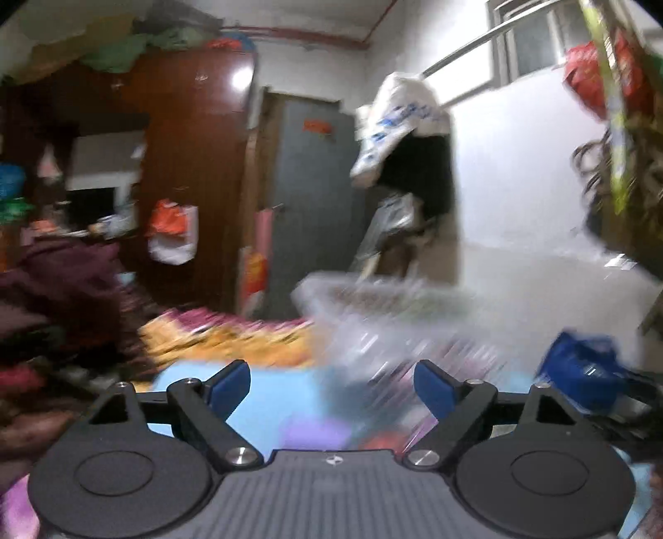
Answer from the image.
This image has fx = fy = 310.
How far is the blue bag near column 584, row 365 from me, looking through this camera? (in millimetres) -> 590 mm
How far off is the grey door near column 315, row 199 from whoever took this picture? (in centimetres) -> 266.2 cm
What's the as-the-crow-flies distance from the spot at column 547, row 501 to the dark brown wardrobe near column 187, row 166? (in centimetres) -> 251.2 cm
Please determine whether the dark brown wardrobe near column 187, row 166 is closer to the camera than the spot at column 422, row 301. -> no
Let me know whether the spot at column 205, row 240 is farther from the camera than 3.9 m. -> no
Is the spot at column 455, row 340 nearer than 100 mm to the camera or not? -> no
